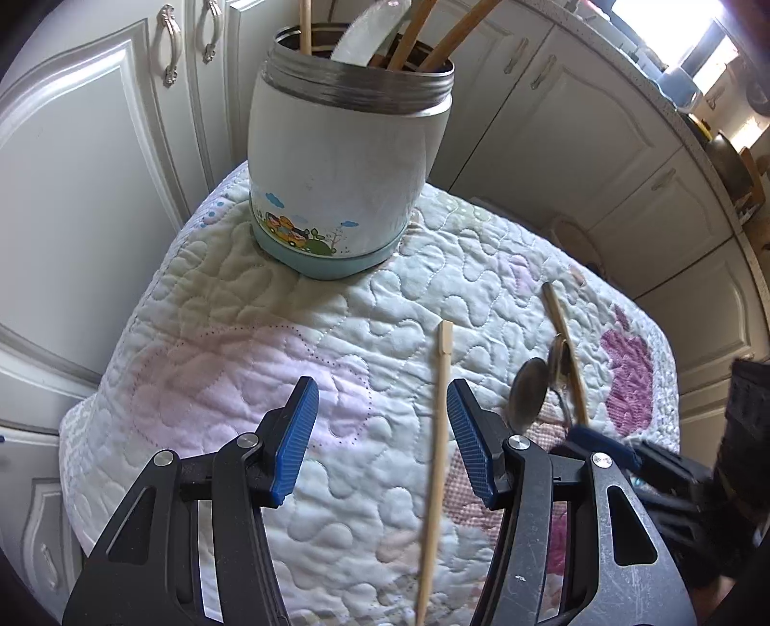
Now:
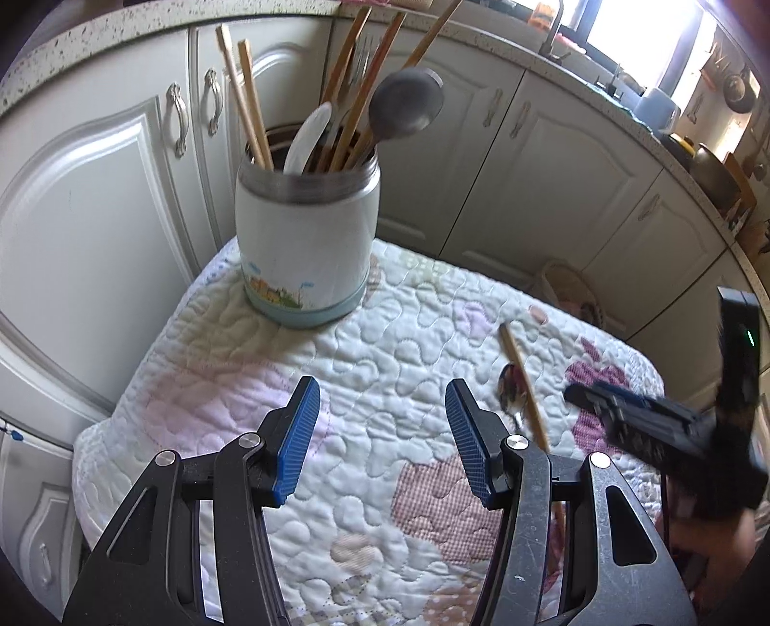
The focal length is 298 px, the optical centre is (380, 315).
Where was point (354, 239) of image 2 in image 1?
[412, 168]
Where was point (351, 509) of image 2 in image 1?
[398, 503]
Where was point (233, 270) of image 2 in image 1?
[237, 208]
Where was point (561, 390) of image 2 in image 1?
[597, 359]
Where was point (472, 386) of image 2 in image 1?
[522, 353]
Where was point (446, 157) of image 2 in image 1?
[460, 100]
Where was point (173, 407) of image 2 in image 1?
[168, 392]
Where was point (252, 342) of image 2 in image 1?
[265, 299]
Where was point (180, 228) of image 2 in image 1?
[168, 167]
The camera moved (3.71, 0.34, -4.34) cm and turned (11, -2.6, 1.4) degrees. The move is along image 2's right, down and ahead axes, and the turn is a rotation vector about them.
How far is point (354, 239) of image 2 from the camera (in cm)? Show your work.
Same point in image 1: (412, 168)
Lens distortion: too large to triangulate
Estimated depth ≈ 17.7 cm
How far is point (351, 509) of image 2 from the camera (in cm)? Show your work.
Same point in image 1: (398, 503)
Lens distortion: too large to triangulate
Estimated depth ≈ 15.9 cm
